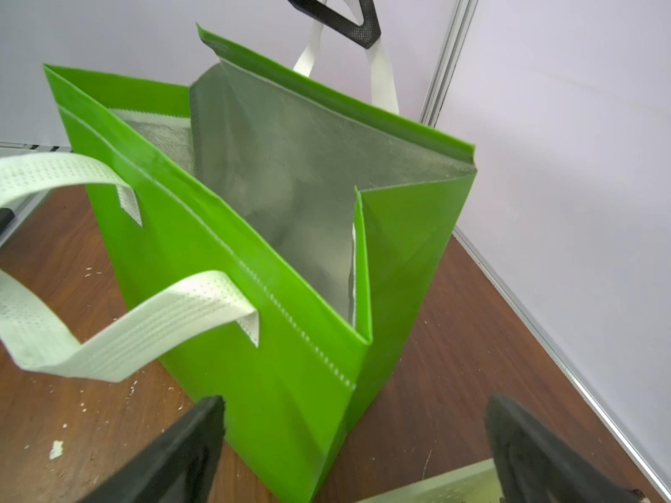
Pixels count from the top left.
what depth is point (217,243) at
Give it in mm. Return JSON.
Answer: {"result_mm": 134}
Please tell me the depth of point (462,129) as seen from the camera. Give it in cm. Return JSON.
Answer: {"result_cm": 58.8}
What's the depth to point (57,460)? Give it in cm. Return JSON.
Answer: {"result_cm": 24.0}
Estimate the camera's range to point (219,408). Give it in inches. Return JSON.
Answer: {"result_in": 3.4}
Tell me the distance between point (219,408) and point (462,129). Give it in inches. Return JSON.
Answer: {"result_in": 25.7}
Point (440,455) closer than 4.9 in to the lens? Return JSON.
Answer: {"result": false}
